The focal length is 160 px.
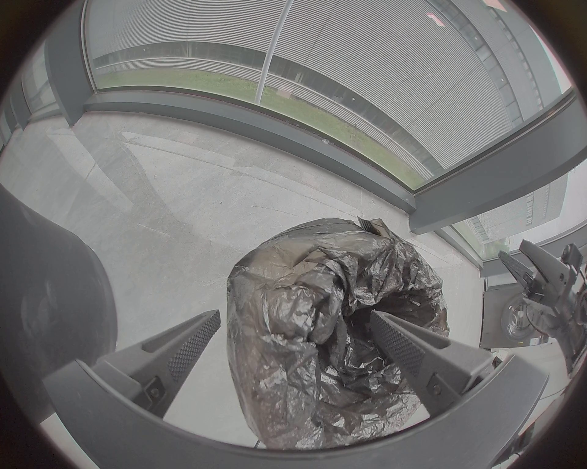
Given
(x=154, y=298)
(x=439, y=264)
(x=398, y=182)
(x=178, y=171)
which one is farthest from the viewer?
(x=439, y=264)

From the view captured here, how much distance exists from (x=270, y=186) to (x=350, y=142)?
0.297m

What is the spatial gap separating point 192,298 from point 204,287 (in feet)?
0.106

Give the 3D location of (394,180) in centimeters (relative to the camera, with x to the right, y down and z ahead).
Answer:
(37.3, -20.6, 51.3)

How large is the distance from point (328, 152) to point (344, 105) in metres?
0.139

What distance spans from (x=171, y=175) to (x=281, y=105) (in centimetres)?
34.0

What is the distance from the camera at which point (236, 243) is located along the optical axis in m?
0.312

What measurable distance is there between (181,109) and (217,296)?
49.0cm

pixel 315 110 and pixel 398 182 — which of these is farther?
pixel 398 182

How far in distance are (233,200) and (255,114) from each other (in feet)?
0.860

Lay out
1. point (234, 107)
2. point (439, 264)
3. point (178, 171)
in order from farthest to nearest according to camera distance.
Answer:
1. point (439, 264)
2. point (234, 107)
3. point (178, 171)

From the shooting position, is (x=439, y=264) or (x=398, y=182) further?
(x=439, y=264)

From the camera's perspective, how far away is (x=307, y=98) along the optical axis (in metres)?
0.336

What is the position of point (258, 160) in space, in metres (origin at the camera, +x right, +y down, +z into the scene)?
(-0.095, -0.197, 0.384)

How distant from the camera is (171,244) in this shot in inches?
10.32

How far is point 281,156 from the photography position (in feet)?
1.349

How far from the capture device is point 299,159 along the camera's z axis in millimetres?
431

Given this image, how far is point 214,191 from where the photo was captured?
0.322 meters

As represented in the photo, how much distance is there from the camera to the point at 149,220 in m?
0.254

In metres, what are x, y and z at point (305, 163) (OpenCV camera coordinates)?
(0.030, -0.210, 0.435)

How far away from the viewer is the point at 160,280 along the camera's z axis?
9.35 inches

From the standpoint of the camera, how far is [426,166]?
42.9 cm

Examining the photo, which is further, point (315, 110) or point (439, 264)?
point (439, 264)
